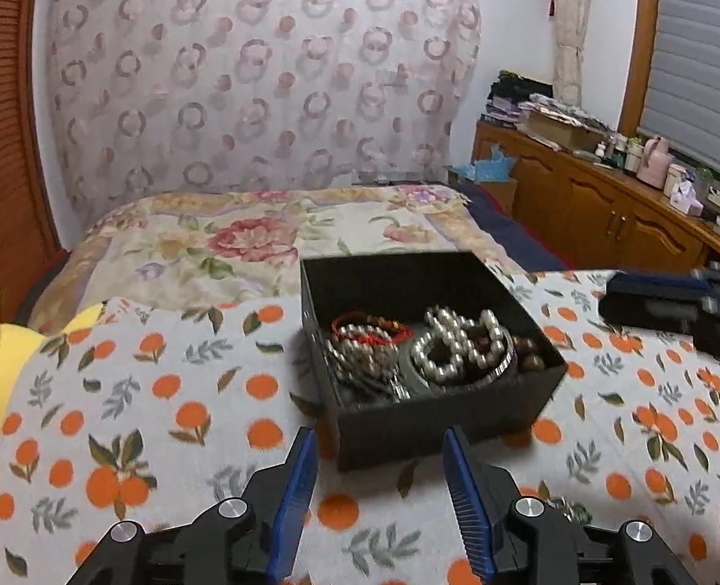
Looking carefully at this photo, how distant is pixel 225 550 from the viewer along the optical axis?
0.189ft

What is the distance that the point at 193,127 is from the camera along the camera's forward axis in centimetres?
167.3

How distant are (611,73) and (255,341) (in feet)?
7.370

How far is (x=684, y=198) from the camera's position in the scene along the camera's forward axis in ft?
3.316

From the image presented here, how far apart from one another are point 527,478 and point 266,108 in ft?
6.507

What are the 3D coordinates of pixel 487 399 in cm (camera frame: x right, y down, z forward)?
(6.2, 5.1, 17.2)

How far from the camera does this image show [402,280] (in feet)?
0.899

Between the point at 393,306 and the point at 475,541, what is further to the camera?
the point at 393,306

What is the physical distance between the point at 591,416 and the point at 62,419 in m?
0.370

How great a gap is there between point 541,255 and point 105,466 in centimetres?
114.5

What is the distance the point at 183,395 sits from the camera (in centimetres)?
21.6

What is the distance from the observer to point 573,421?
21.5 cm

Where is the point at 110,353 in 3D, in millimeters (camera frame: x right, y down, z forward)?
(-193, 40, 242)

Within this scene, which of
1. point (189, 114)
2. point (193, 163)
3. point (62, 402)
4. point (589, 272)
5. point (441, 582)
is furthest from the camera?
point (193, 163)

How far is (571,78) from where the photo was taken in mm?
1637

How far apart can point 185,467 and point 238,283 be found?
67.5cm

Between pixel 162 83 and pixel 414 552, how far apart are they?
2.063 metres

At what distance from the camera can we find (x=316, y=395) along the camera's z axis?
226 mm

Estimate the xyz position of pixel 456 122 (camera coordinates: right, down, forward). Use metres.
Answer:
(0.558, -1.045, 2.068)

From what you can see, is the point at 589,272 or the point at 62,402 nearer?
the point at 62,402

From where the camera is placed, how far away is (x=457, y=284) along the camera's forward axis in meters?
0.284

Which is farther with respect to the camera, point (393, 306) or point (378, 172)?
point (378, 172)

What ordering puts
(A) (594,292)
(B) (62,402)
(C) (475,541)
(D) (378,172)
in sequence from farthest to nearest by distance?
(D) (378,172), (A) (594,292), (B) (62,402), (C) (475,541)
